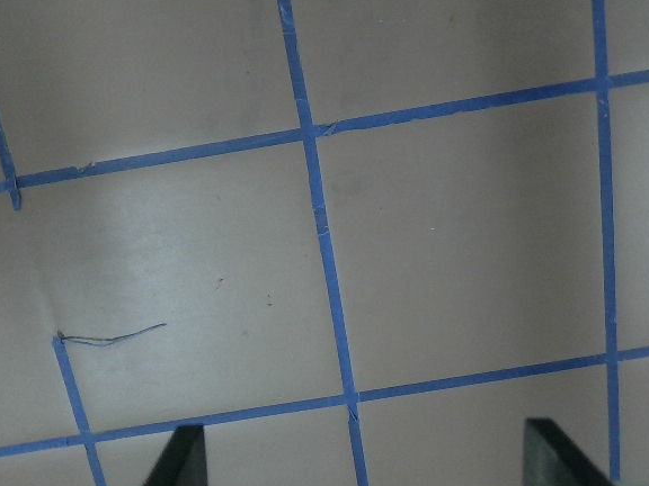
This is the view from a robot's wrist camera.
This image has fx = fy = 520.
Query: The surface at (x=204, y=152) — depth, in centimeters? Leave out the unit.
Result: 42.6
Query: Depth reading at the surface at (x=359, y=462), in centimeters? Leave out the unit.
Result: 49.5
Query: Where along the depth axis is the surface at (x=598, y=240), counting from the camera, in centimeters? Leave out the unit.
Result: 44.8
